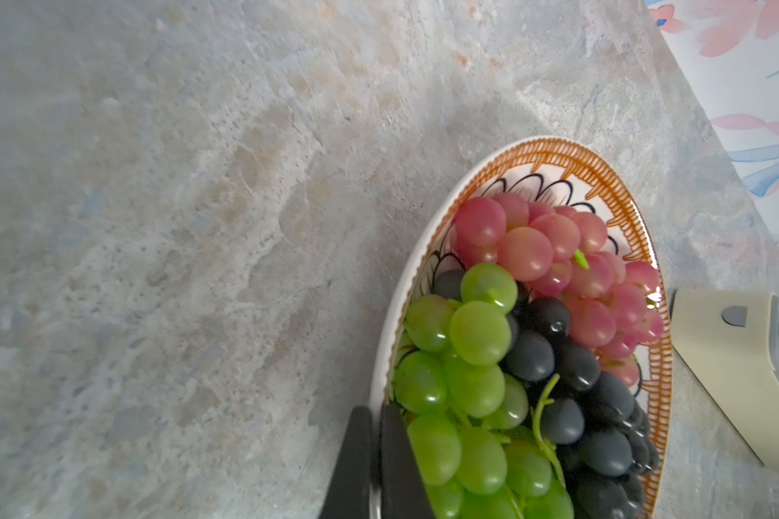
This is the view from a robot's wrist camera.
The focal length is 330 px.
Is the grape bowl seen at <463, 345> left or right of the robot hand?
right
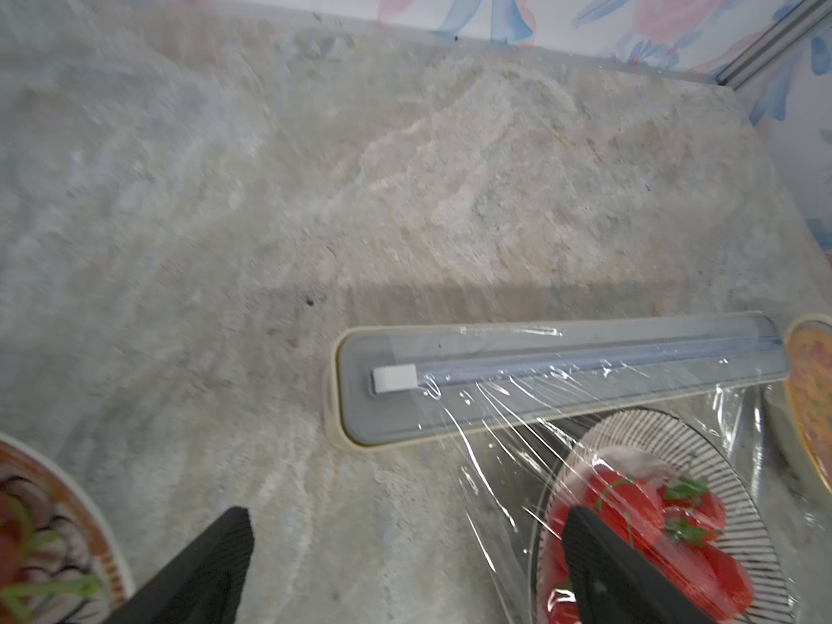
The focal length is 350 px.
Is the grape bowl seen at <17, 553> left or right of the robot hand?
left
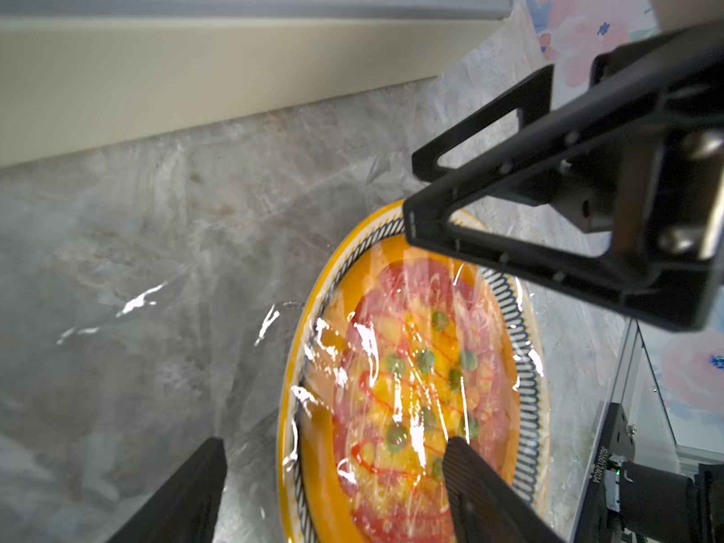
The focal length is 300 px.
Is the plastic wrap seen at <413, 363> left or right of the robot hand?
right
